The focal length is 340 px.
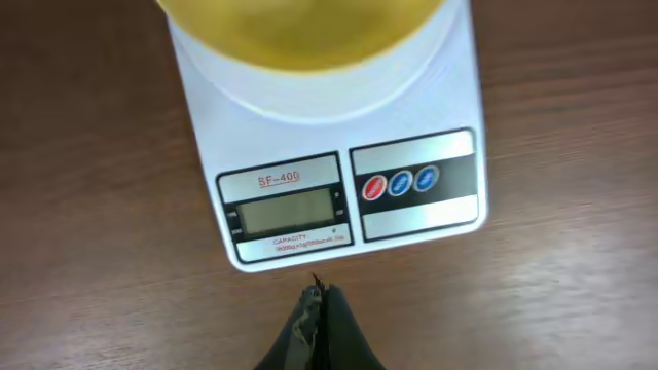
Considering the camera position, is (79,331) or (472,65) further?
(79,331)

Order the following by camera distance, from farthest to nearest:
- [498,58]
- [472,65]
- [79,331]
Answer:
[79,331] → [498,58] → [472,65]

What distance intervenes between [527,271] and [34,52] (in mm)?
328

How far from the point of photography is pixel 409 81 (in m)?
0.16

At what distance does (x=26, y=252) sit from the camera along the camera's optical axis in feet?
0.68

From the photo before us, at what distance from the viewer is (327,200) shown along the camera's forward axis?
0.610ft

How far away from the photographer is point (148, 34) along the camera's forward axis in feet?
0.63

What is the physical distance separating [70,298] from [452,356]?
0.827ft

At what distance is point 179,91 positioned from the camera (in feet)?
0.64

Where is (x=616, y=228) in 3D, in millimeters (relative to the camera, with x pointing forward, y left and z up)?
(209, -182, -27)

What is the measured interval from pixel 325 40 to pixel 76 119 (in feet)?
0.52

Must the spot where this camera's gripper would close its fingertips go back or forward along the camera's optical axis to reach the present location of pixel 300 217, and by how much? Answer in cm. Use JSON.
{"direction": "forward", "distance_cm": 9.3}

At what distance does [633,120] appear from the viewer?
200 millimetres

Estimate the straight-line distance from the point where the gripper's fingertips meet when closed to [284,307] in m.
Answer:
0.13

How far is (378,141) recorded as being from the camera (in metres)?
0.18

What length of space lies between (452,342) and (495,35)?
19.4cm

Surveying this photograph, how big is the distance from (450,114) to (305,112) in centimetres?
7.7

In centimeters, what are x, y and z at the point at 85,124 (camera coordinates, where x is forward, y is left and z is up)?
(19.8, 14.6, 3.6)

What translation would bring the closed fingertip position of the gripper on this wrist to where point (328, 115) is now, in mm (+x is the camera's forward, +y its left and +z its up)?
(69, 0, 68)

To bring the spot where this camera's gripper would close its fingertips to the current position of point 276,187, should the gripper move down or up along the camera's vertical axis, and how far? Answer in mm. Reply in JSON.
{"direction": "up", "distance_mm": 33}

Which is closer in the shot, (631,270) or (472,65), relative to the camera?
(472,65)

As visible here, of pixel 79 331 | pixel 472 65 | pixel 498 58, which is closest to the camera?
pixel 472 65

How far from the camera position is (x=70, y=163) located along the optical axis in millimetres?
201

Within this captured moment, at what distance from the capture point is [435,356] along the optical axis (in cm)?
22.0

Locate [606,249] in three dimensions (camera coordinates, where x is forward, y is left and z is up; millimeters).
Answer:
(211, -177, -41)

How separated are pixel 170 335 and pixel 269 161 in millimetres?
137

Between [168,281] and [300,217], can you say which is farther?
[168,281]
